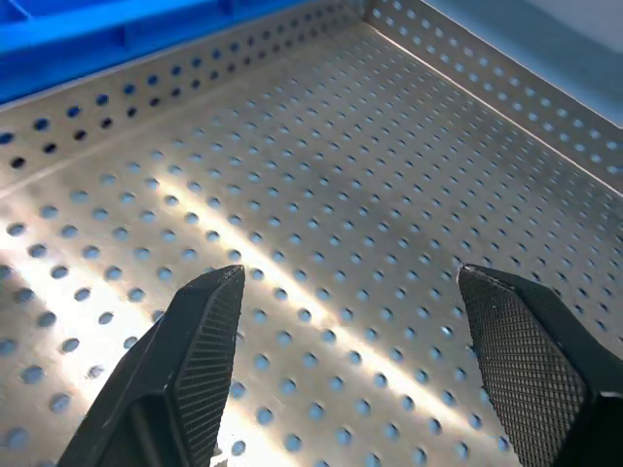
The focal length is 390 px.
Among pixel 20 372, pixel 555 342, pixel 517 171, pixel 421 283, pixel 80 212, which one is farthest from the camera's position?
pixel 517 171

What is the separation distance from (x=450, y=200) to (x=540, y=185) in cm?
10.1

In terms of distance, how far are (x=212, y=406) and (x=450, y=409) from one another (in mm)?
155

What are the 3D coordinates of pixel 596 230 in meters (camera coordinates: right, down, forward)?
(0.230, 0.000, 0.305)

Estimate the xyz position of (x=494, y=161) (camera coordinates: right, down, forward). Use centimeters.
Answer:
(15.3, -5.7, 31.7)

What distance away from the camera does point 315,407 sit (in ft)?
0.566

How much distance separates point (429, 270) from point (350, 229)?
5.4 cm

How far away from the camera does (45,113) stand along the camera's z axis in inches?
7.51

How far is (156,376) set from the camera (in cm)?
6.0

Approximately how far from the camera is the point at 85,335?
16.1 cm

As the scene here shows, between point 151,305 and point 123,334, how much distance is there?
1.7 cm

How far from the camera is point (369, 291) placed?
214 millimetres

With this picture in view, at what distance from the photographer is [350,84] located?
322 mm

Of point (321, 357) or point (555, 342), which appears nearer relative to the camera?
point (555, 342)

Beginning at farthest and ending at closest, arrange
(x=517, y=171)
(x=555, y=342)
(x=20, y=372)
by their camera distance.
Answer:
(x=517, y=171) > (x=20, y=372) > (x=555, y=342)

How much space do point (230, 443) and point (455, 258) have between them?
0.170 metres

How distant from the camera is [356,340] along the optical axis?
19.6 centimetres

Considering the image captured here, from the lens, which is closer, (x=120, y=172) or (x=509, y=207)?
(x=120, y=172)

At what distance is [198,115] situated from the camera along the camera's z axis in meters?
0.251

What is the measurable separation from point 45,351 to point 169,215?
8.4 centimetres

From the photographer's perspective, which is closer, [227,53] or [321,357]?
[321,357]

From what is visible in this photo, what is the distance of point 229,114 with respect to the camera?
0.260m

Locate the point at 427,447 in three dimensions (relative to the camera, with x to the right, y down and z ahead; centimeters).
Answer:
(5.5, 10.1, 17.7)
